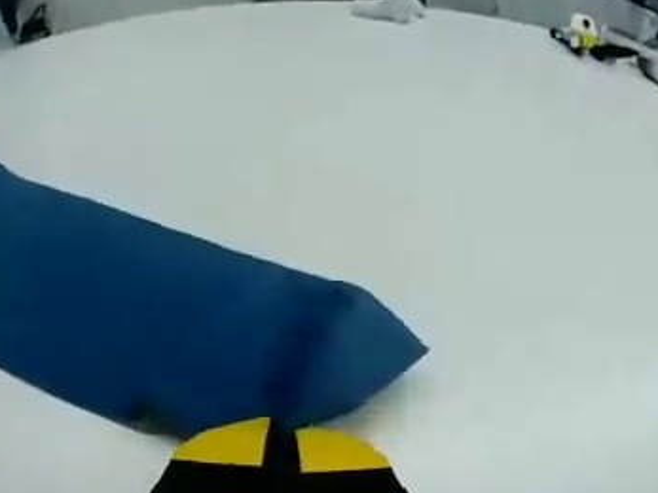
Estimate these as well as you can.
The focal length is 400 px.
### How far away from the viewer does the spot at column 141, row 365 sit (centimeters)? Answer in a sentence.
The spot at column 141, row 365 sits 14.8 cm from the camera.

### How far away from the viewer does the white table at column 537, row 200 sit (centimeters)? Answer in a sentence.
The white table at column 537, row 200 sits 26.0 cm from the camera.

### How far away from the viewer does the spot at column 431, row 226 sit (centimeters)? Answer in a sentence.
The spot at column 431, row 226 sits 23.4 cm from the camera.

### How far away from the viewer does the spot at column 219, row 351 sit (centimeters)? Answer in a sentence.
The spot at column 219, row 351 sits 15.2 cm from the camera.

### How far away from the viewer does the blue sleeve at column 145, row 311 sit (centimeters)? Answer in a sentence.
The blue sleeve at column 145, row 311 sits 16.7 cm from the camera.

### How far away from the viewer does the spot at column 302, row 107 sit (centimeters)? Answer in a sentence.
The spot at column 302, row 107 sits 35.2 cm from the camera.

